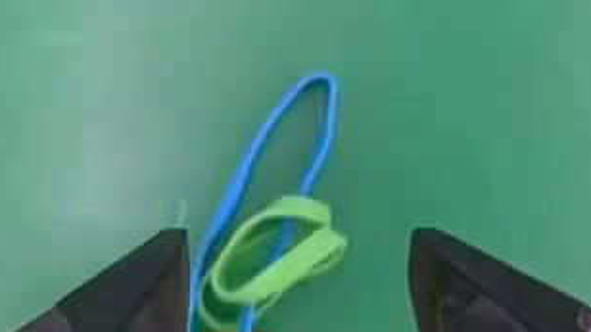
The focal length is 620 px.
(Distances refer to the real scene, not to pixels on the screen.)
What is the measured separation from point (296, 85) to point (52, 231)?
2.95 inches

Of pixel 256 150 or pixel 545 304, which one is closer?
pixel 545 304

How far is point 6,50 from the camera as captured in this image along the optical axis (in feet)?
0.522

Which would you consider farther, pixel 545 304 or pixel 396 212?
pixel 396 212

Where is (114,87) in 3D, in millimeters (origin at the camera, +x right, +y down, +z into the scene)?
(-49, -21, 162)

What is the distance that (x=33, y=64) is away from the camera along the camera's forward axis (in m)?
0.160

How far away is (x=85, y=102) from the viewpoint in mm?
161

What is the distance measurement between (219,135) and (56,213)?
1.87 inches

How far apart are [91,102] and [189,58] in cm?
2.9

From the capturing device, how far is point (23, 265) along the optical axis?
0.156m

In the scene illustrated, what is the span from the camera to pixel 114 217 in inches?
6.29

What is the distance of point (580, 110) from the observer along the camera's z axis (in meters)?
0.178

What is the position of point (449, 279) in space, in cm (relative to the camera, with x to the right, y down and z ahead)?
(2.2, 1.6, 9.1)

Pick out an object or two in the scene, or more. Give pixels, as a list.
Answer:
- green band [271,258]
- blue band [275,175]

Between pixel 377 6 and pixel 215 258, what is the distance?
81 millimetres

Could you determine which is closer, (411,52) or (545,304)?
(545,304)

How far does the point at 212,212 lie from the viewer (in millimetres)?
163

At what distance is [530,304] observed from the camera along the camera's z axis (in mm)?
78
